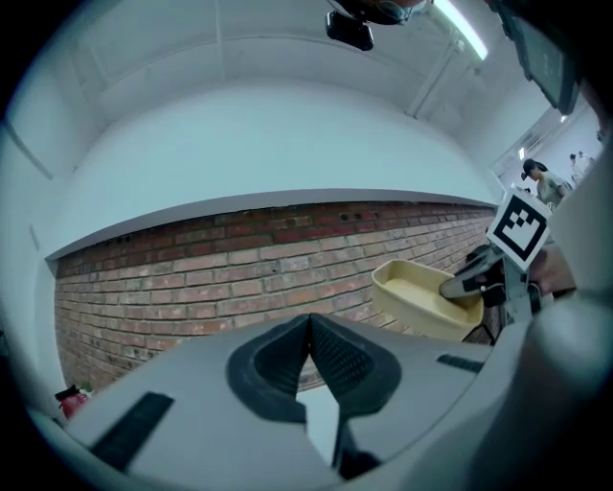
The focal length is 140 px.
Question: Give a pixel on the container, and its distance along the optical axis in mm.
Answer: (421, 296), 203 millimeters

